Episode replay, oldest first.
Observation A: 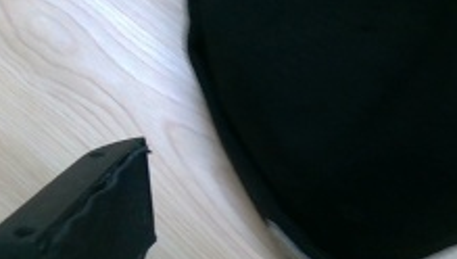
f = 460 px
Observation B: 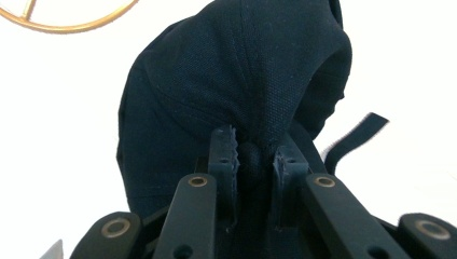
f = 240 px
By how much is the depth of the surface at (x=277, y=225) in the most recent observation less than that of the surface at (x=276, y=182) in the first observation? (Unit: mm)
87 mm

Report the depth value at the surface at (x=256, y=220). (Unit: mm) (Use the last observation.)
about 88 mm

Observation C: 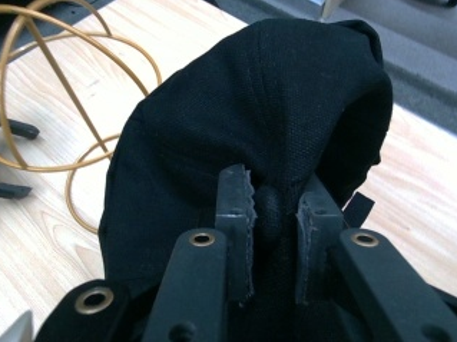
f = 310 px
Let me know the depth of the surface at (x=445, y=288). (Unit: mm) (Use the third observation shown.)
about 358 mm

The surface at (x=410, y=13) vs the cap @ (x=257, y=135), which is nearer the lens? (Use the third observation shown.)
the cap @ (x=257, y=135)

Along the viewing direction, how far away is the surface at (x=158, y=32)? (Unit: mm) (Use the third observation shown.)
about 583 mm

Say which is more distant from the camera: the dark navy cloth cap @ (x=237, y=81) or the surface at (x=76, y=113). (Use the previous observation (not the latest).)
the surface at (x=76, y=113)

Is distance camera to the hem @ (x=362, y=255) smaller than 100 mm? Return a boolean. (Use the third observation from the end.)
false

